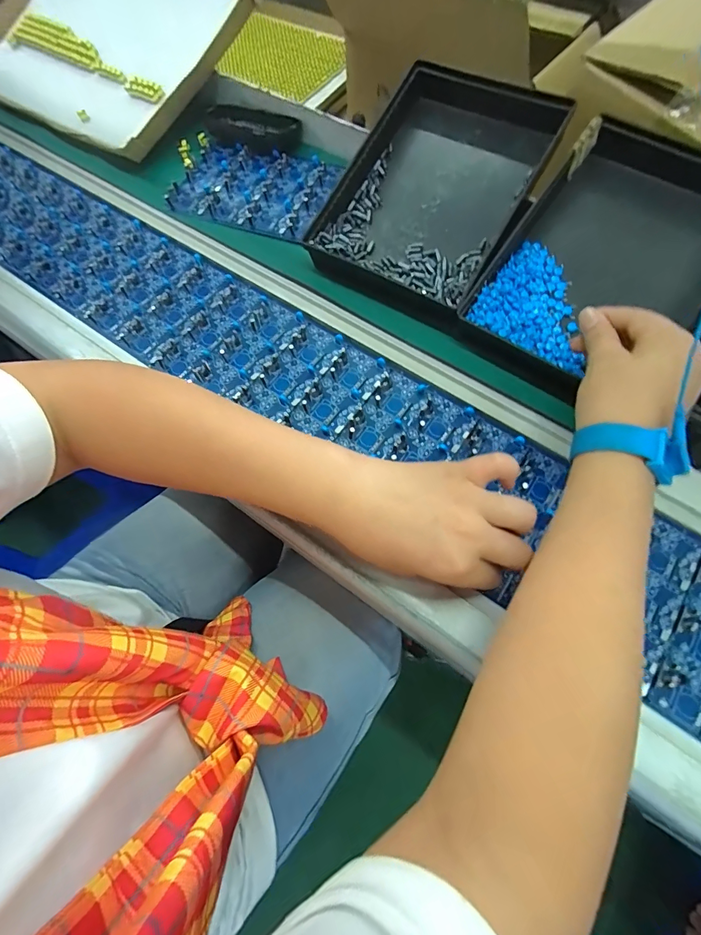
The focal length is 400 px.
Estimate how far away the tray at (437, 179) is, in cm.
40.0
